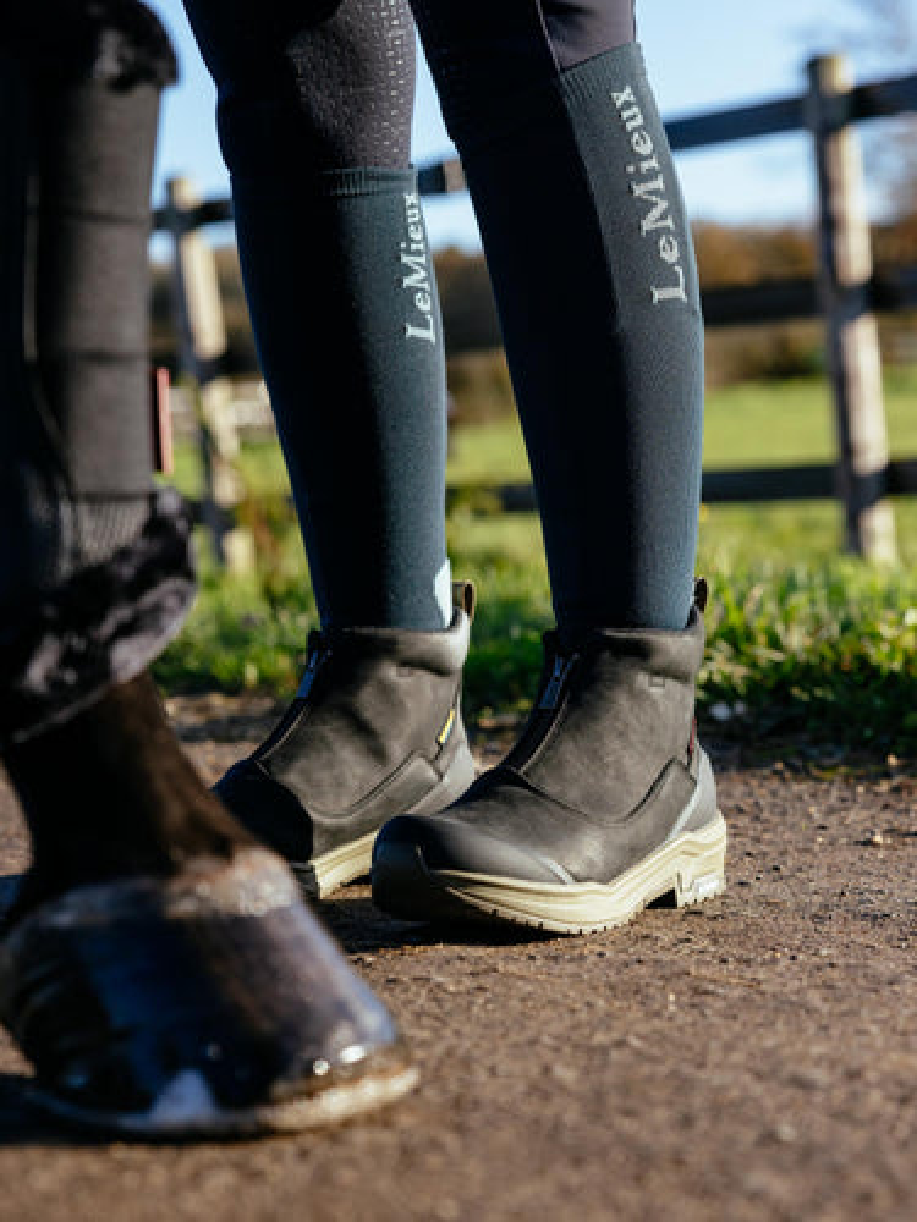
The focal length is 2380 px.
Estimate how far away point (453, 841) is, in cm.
157.7
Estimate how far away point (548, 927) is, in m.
1.622
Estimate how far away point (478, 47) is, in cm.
165.9
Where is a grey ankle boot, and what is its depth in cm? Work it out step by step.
Position in the image: (578, 800)
Endpoints: (409, 917), (703, 653)
Span in the image = √((703 - 409)² + (917 - 653)²) = 395 px
Physical span ≈ 27.7 cm
Distance = focal length × physical span / span in the image = 2380 × 27.7 / 395 = 166.9 cm
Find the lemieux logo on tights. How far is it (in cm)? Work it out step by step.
Position in the image: (651, 199)
Endpoints: (627, 86), (676, 299)
Span in the image = √((676 - 627)² + (299 - 86)²) = 219 px
Physical span ≈ 15.4 cm
Distance = focal length × physical span / span in the image = 2380 × 15.4 / 219 = 167.4 cm
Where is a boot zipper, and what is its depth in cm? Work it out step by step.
Position in the image: (294, 707)
Endpoints: (262, 758), (326, 648)
Span in the image = √((326 - 262)² + (758 - 648)²) = 127 px
Physical span ≈ 9.5 cm
Distance = focal length × physical span / span in the image = 2380 × 9.5 / 127 = 178.0 cm
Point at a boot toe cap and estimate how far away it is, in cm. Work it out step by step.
Position in the image: (453, 854)
Endpoints: (375, 846), (568, 873)
Span in the image = √((568 - 375)² + (873 - 846)²) = 195 px
Physical span ≈ 12.9 cm
Distance = focal length × physical span / span in the image = 2380 × 12.9 / 195 = 157.4 cm
